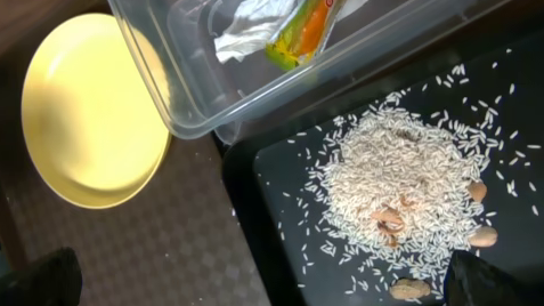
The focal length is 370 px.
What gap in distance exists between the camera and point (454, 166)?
264mm

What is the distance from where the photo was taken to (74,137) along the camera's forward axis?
37.4 centimetres

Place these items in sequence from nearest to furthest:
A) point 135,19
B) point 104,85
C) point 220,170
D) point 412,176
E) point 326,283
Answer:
1. point 135,19
2. point 412,176
3. point 326,283
4. point 220,170
5. point 104,85

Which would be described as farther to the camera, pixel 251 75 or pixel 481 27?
pixel 251 75

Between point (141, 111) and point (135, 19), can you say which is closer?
point (135, 19)

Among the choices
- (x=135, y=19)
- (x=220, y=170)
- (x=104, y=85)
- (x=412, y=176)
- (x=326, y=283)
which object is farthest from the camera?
(x=104, y=85)

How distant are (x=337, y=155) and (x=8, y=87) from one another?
37.3 centimetres

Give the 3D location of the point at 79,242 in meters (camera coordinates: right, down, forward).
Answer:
(-0.205, 0.095, 0.385)

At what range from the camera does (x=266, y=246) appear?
312mm

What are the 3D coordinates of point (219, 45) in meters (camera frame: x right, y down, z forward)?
(-0.039, -0.080, 0.272)

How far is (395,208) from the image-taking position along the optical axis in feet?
0.913

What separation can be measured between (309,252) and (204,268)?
101 mm

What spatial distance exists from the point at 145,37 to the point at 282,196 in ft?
0.528

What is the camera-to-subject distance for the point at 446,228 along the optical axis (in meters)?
0.268

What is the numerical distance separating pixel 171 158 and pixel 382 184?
0.612ft

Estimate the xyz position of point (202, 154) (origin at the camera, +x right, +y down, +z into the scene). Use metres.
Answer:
(-0.062, 0.001, 0.329)

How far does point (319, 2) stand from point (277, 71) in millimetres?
62

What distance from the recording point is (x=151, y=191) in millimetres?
350

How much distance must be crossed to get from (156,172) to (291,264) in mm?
149

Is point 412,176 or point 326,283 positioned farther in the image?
point 326,283

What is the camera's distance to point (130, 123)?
0.350 m

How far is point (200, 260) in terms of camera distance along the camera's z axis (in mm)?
338

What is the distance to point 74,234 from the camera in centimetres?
38.6
